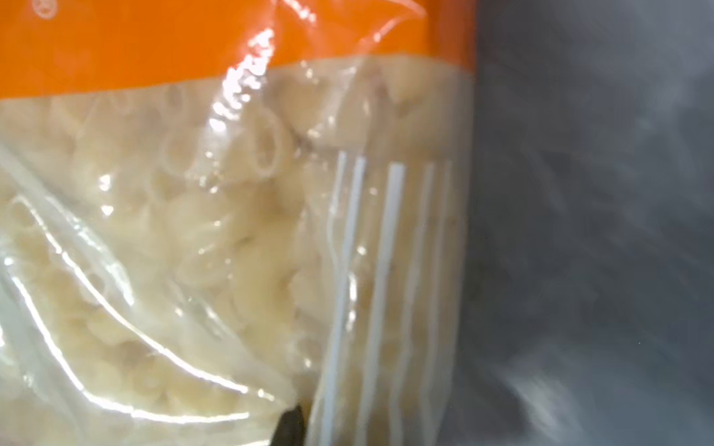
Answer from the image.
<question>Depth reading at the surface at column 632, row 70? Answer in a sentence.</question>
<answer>That's 0.094 m.</answer>
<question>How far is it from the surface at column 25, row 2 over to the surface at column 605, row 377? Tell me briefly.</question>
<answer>Just about 0.150 m.</answer>
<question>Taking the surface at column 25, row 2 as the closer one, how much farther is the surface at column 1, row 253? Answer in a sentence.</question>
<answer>I'd say 0.020 m.</answer>
